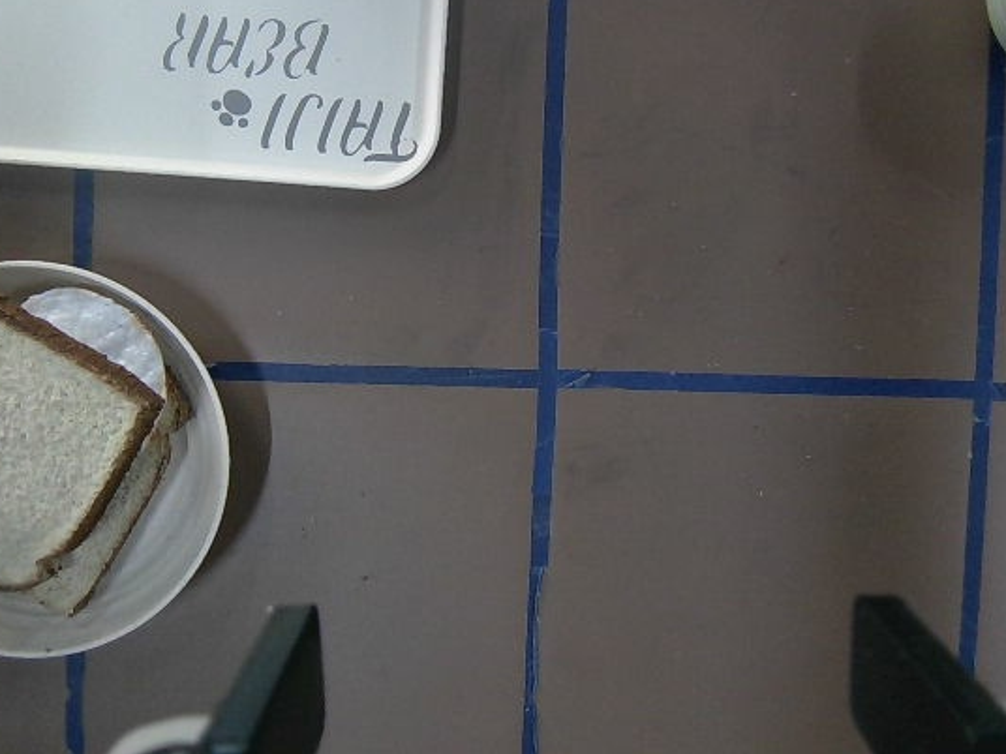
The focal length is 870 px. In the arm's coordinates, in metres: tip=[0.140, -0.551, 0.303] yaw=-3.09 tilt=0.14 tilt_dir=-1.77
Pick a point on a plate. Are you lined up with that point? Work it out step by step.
Plate: at (167, 544)
Going straight down, the gripper lands at: (521, 428)
Gap right in the image ≈ -0.186 m
Gap up in the image ≈ -0.056 m
Image right, in the arm's axes = (cos(yaw), sin(yaw)) = (cos(-3.09), sin(-3.09)) = (-0.999, -0.052)
Image up, in the arm's axes = (-sin(yaw), cos(yaw)) = (0.052, -0.999)
Move = gap right · image right + gap up · image up = -0.186 · (-0.999, -0.052) + (-0.056) · (0.052, -0.999) = (0.183, 0.066) m
Target = tip + move = (0.140, -0.551) + (0.183, 0.066) = (0.323, -0.485) m
Distance to move = √(0.183² + 0.066²) = 0.195 m
Lined up (within 0.02 m)? 0.195 ≥ 0.02, so no
